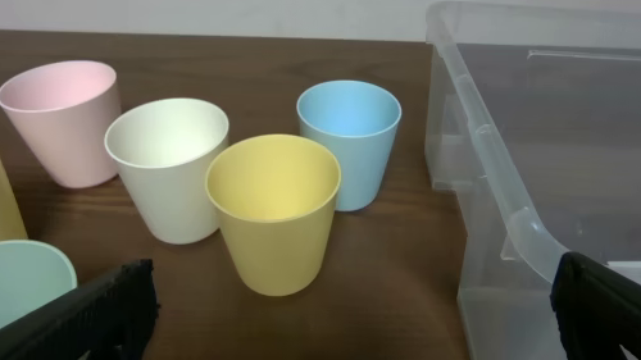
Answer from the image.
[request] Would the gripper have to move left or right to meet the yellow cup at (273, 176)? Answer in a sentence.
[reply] In this image, the yellow cup at (273, 176) sits on the gripper's left.
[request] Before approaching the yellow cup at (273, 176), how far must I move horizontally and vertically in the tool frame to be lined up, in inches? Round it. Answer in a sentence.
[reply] To line the gripper up with the yellow cup at (273, 176) in its own frame, it should move 2 inches left and 3 inches down.
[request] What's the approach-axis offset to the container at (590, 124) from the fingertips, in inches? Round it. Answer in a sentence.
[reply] The gripper's remaining advance to be level with the container at (590, 124) is 12 inches.
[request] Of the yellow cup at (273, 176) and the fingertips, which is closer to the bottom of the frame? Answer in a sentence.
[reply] The fingertips are closer to the bottom edge than the yellow cup at (273, 176).
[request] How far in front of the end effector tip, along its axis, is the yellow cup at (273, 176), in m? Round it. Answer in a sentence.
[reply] Counting only the direction the gripper points, the yellow cup at (273, 176) is ahead of the jaw tips by 0.17 metres.
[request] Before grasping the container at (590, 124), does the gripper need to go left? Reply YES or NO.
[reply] NO.
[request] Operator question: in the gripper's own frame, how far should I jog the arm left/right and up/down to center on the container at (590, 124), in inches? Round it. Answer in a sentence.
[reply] Aligning the claw with the container at (590, 124) in gripper coordinates takes 9 inches right and 4 inches down.
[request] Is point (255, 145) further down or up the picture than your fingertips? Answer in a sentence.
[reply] Point (255, 145) is further up in the picture.
